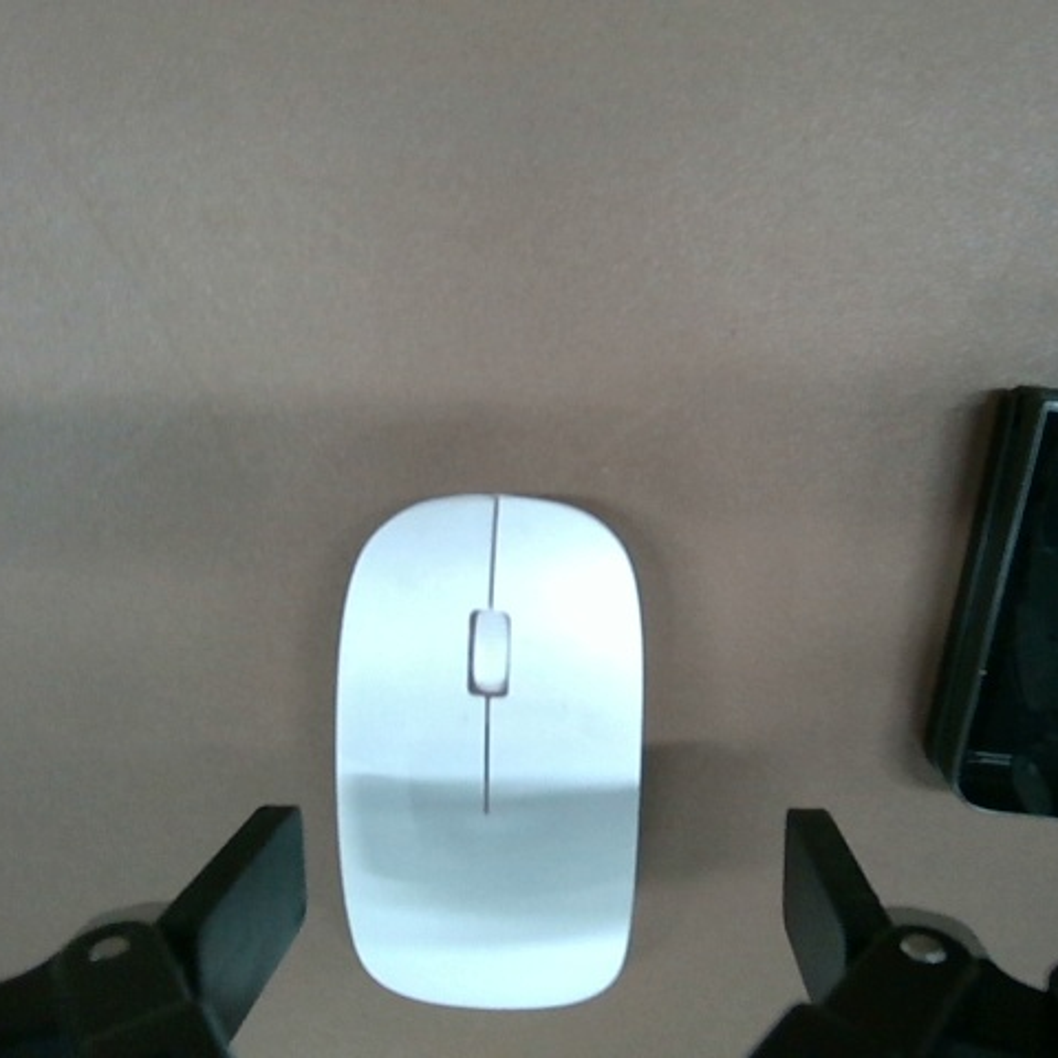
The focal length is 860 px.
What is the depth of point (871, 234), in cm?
15.5
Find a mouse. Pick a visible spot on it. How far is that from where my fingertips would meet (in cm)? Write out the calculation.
Where the fingertips would meet: pixel (544, 861), depth: about 16.4 cm
Mouse: pixel (490, 666), depth: about 14.9 cm
Ahead = object depth - fingertip depth = 14.9 - 16.4 = -1.5 cm
Right of the fingertips: about -0.8 cm
Down from the fingertips: about -4.0 cm
Distance = sqrt(ahead^2 + right^2 + down^2) = sqrt((-1.5)^2 + (-0.8)^2 + (-4.0)^2) = 4.3 cm
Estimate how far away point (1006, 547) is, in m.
0.155
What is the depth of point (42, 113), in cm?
15.1
